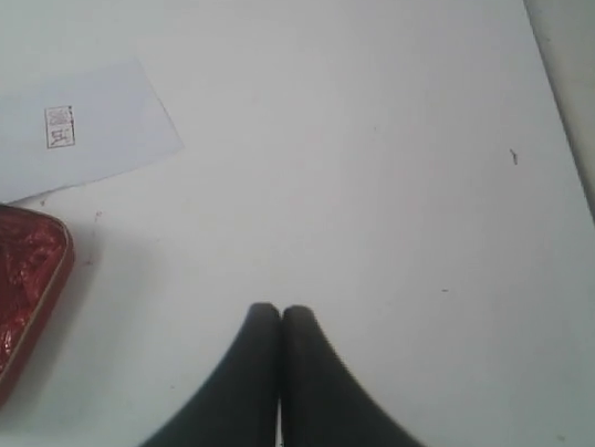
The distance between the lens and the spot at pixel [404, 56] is 19 inches.
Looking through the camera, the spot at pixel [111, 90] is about 17 inches away.
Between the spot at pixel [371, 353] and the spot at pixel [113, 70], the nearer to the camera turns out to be the spot at pixel [371, 353].
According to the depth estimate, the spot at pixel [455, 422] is 13 inches from the camera.
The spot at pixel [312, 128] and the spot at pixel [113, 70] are 7 inches apart.
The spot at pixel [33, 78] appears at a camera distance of 17 inches.
